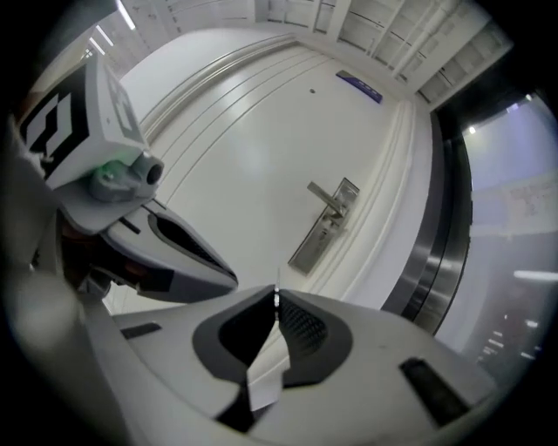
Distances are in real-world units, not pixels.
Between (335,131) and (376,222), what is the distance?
1.150 ft

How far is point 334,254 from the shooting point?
353 mm

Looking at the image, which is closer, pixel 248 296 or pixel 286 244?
pixel 248 296

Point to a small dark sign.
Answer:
(359,86)

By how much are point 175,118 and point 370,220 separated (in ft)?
2.71

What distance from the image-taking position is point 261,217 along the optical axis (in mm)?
373

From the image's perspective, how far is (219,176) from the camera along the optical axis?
0.37 metres

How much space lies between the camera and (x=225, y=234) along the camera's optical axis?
362 millimetres

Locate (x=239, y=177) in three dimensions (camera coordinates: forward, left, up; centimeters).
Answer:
(37.7, 11.7, 13.2)

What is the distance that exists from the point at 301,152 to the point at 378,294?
0.54 m

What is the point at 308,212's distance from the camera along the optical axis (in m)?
0.38

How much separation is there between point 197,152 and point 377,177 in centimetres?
61.6

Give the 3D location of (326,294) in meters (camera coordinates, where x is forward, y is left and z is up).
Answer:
(0.330, -0.135, -0.208)

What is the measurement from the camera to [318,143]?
1.314 ft

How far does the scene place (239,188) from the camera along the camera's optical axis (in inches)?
14.73

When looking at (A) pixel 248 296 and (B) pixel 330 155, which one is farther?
(B) pixel 330 155

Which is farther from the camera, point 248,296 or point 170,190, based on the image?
point 170,190

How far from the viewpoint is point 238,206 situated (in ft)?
1.22
